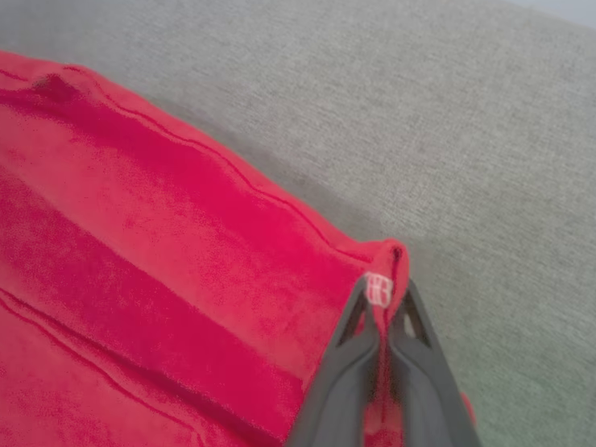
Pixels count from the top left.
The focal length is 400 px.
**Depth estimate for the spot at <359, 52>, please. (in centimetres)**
23.8 cm.

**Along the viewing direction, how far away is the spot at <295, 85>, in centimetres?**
23.2 cm.

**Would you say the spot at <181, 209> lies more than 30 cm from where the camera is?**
No.

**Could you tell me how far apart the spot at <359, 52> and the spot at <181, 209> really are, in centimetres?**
13.5 cm.

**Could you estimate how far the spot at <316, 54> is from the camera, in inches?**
9.5 in.

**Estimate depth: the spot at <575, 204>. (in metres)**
0.167 m.

